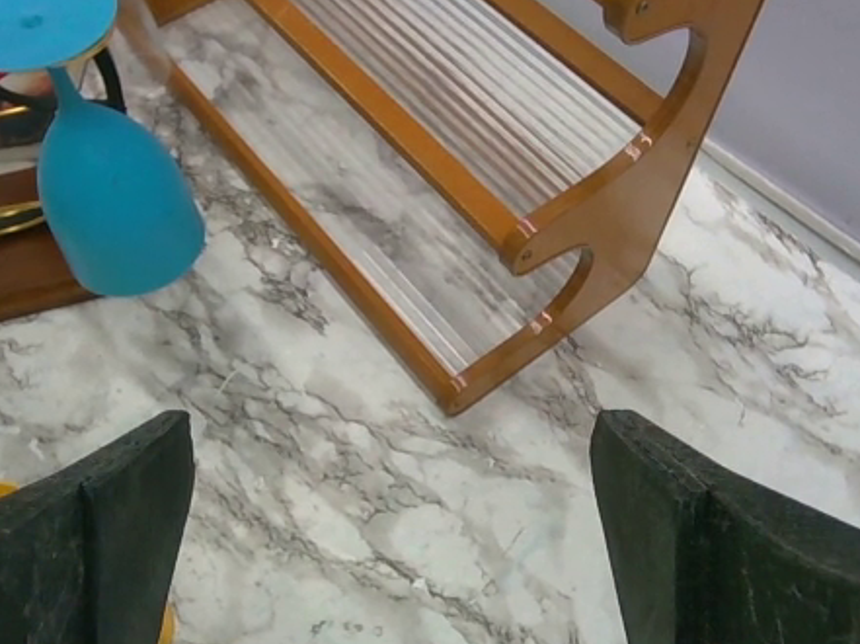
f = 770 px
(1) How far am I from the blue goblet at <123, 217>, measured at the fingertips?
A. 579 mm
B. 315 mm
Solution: B
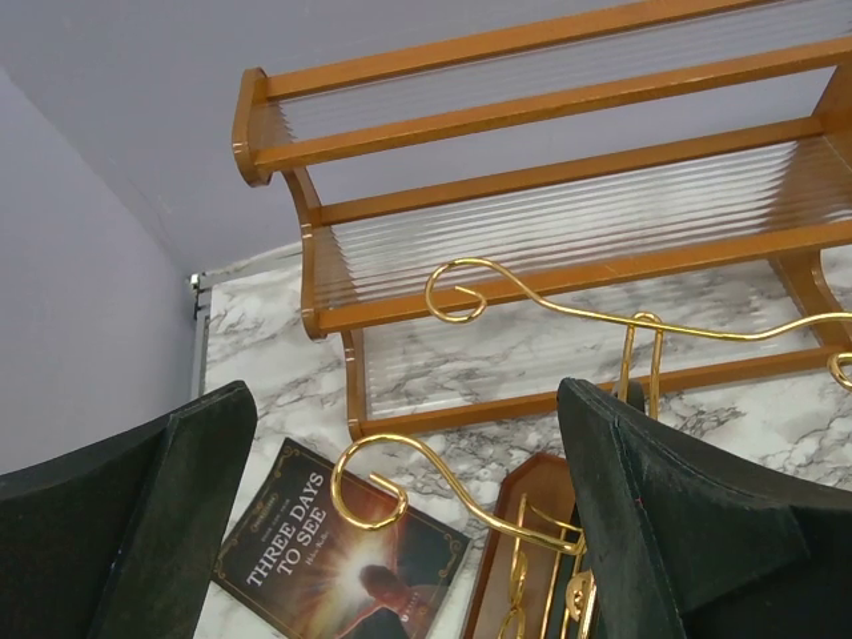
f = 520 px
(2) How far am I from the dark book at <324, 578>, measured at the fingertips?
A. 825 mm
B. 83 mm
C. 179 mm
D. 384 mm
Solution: D
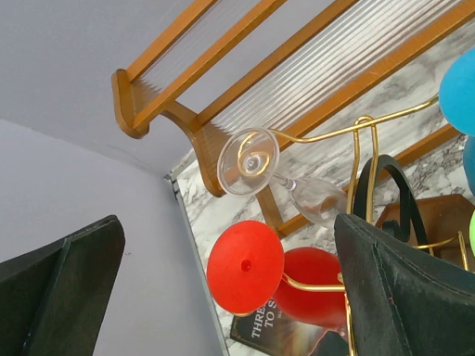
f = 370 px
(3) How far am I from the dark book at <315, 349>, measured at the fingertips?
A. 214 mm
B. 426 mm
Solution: B
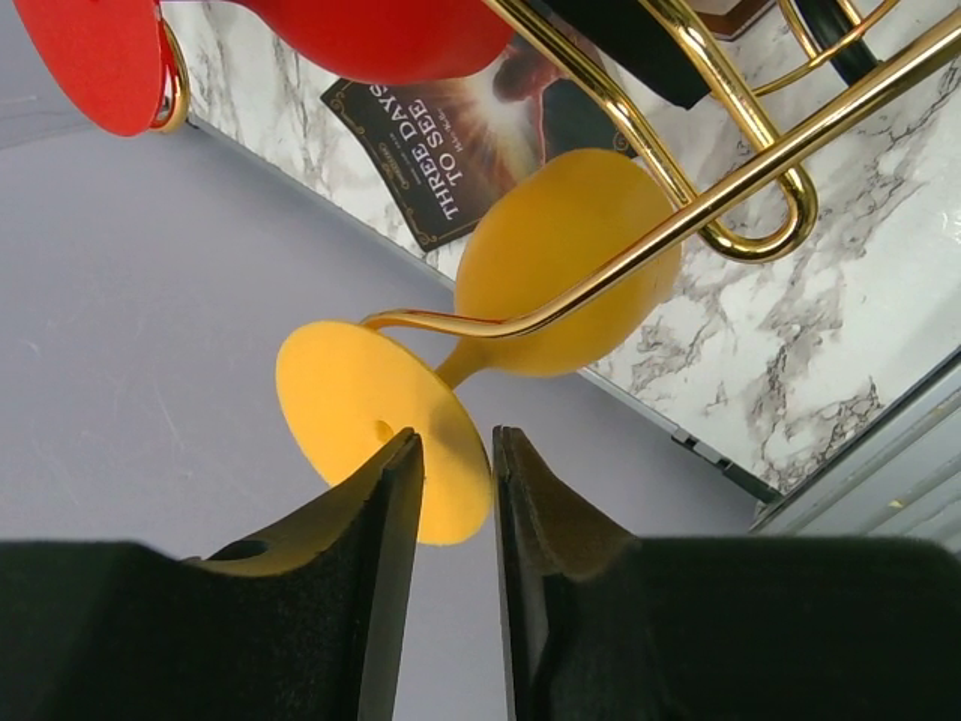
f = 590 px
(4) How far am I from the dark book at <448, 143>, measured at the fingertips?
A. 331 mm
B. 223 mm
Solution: A
